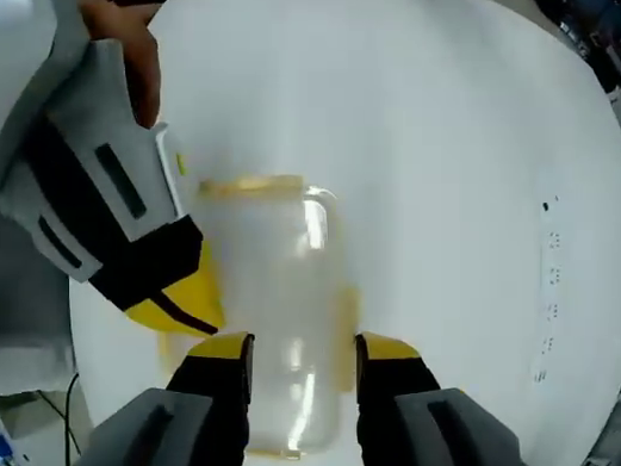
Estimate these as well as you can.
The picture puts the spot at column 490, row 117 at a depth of 215 mm.
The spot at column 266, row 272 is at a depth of 203 mm.
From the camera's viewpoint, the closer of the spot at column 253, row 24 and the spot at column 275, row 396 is the spot at column 275, row 396.
